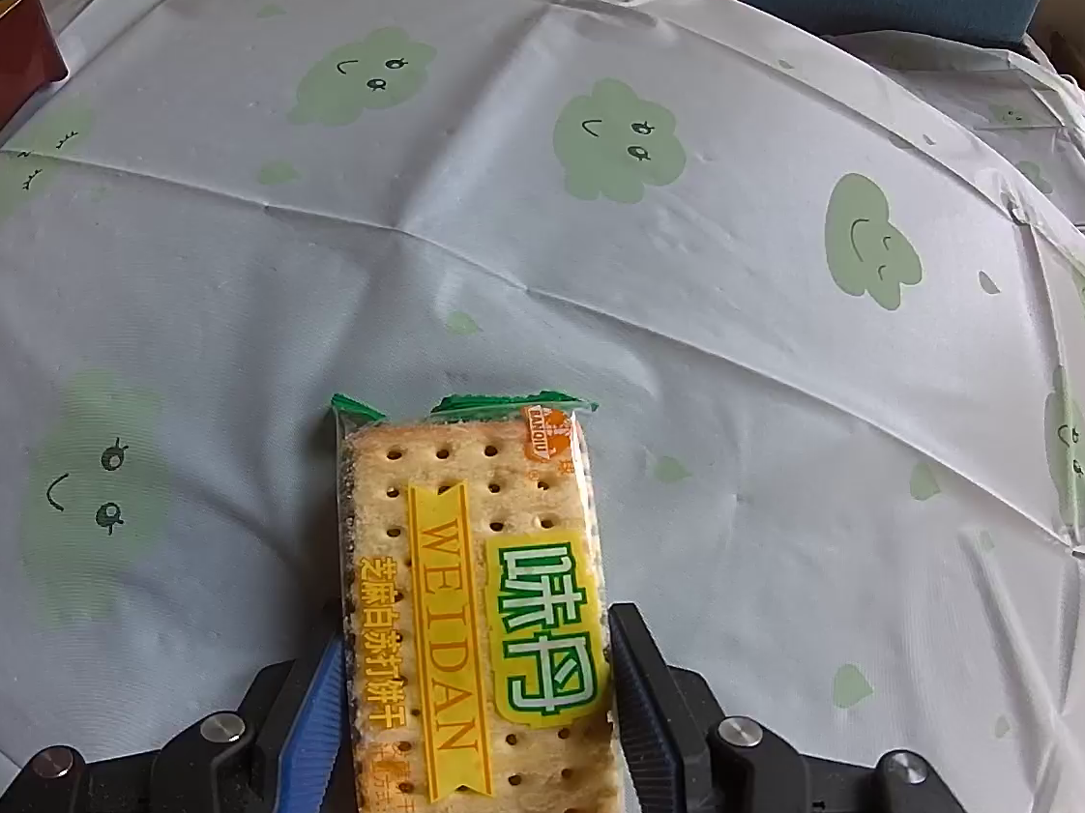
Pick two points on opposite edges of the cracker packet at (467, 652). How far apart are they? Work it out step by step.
True span ≈ 4.7 cm
Edges: (349, 662), (607, 641)
Span in pixels = sqrt((607 - 349)^2 + (662 - 641)^2) = 259 px
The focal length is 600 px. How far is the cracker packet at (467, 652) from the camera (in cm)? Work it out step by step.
Depth = focal length * true span / span in pixels = 600 * 4.7 / 259 = 10.9 cm
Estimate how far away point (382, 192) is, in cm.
15.8
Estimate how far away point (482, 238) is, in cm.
15.4
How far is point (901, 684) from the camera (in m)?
0.119
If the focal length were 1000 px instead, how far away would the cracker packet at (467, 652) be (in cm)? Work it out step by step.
Depth = focal length * true span / span in pixels = 1000 * 4.7 / 259 = 18.1 cm
